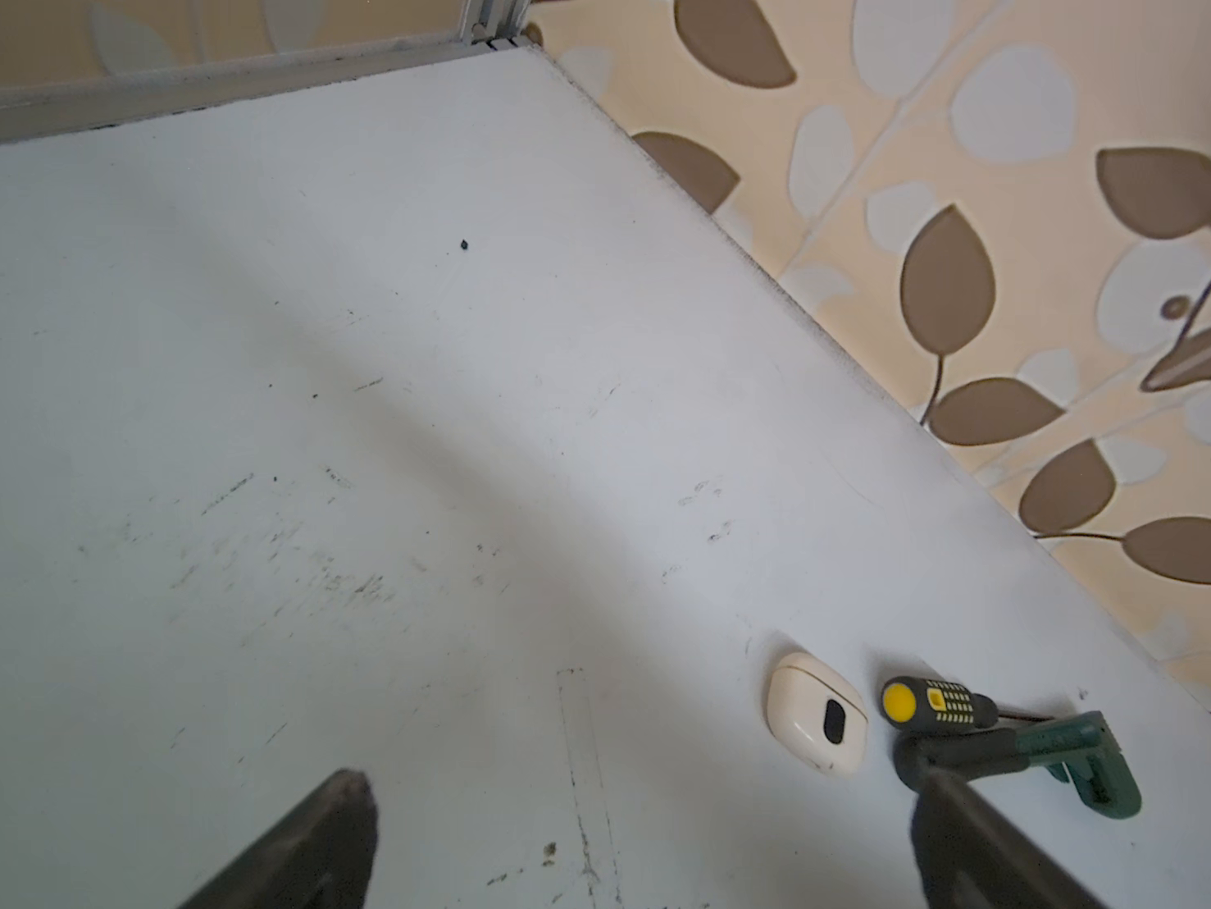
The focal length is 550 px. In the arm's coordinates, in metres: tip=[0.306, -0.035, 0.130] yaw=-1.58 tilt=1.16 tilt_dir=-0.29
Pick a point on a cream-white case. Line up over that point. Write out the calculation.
Cream-white case: pixel (814, 714)
Where the gripper would land: (439, 854)
Error right in the picture: about 0.152 m
Error up in the picture: about 0.053 m
Picture right, in the arm's axes = (cos(yaw), sin(yaw)) = (cos(-1.58), sin(-1.58)) = (-0.009, -1.000)
Picture up, in the arm's axes = (-sin(yaw), cos(yaw)) = (1.000, -0.009)
Move = error right * picture right + error up * picture up = 0.152 * (-0.009, -1.000) + 0.053 * (1.000, -0.009) = (0.052, -0.152) m
New position = tip + move = (0.306, -0.035) + (0.052, -0.152) = (0.358, -0.187) m
Distance to move = sqrt(0.052^2 + (-0.152)^2) = 0.161 m
Lined up before moving (within 0.02 m)? 0.161 >= 0.02, so no
